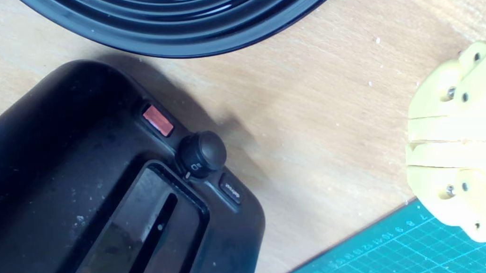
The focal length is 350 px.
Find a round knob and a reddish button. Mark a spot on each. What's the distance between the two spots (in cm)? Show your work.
Round knob: at (201, 154), depth ~ 27.9 cm
Reddish button: at (157, 120), depth ~ 28.5 cm
Difference in the image plane ~ 4.5 cm
Depth difference = 28.5 - 27.9 = 0.6 cm
Distance = sqrt(difference in the image plane**2 + depth difference**2) = sqrt(4.5**2 + 0.6**2) = 4.5 cm
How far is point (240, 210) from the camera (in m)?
0.319
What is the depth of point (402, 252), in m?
0.376
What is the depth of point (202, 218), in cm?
28.6
